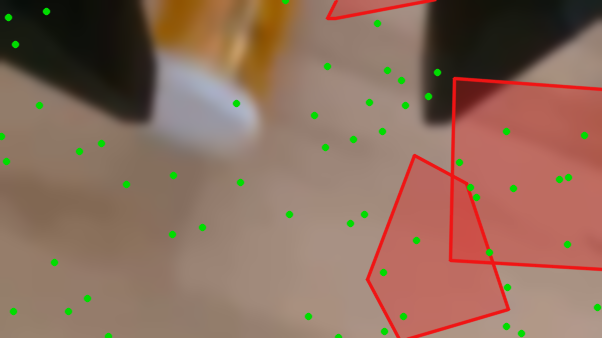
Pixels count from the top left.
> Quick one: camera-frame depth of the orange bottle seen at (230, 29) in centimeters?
around 22.3 centimeters
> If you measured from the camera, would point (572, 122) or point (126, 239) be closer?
point (126, 239)
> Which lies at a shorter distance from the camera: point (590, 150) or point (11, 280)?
point (11, 280)
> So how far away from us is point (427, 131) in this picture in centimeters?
around 26.4 centimeters
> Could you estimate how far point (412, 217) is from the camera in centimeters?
around 25.3 centimeters
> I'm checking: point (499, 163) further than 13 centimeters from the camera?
yes
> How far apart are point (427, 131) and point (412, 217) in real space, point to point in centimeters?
around 3.5 centimeters
